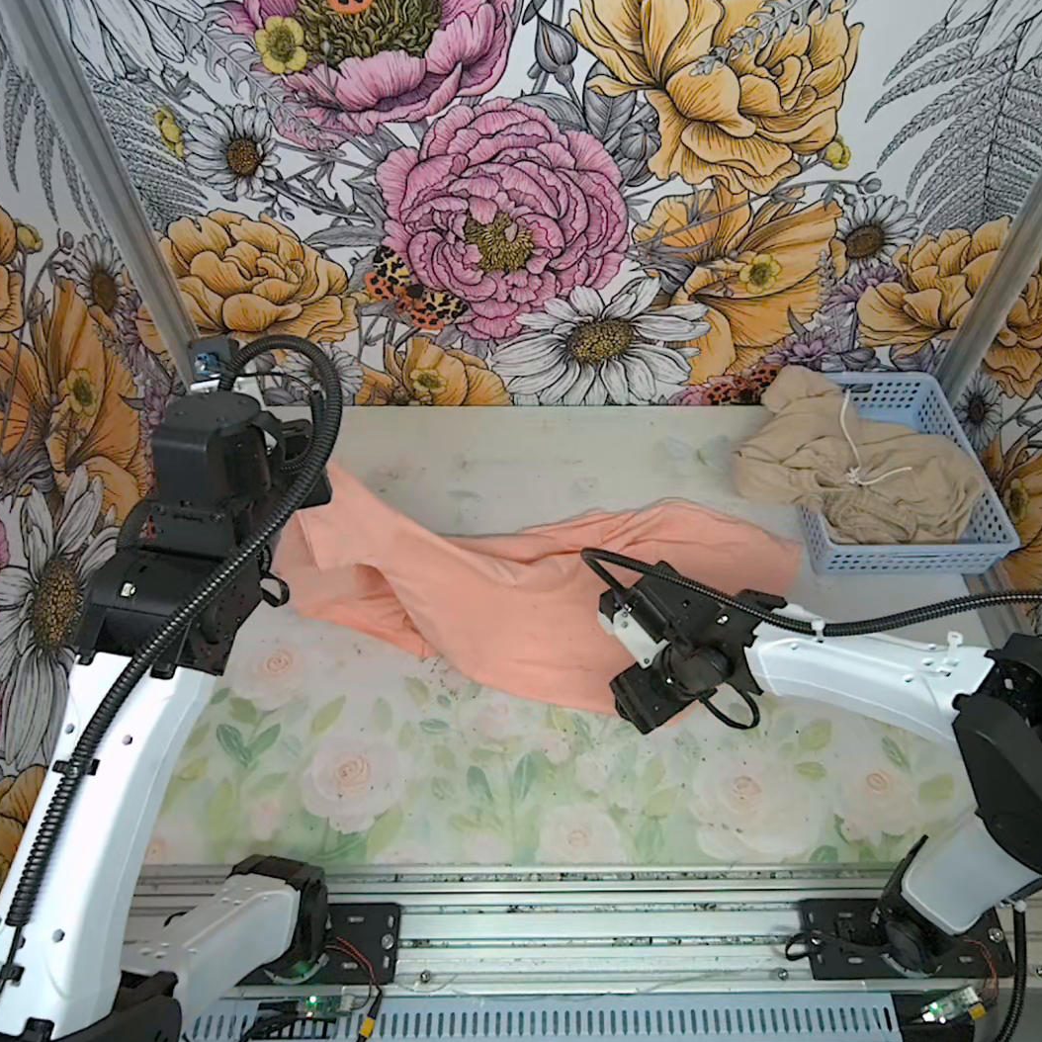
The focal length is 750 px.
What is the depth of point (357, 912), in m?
0.77
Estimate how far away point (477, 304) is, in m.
1.12
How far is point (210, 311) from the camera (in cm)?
112.7
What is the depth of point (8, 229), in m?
0.79
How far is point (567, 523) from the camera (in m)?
1.09
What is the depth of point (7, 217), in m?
0.79
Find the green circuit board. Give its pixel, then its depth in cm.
(307, 1006), 72.0 cm
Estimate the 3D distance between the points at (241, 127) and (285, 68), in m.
0.10
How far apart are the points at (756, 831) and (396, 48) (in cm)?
96.9
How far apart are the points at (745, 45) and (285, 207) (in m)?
0.61
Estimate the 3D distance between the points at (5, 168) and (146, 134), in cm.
18.1
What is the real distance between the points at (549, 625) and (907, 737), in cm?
45.0
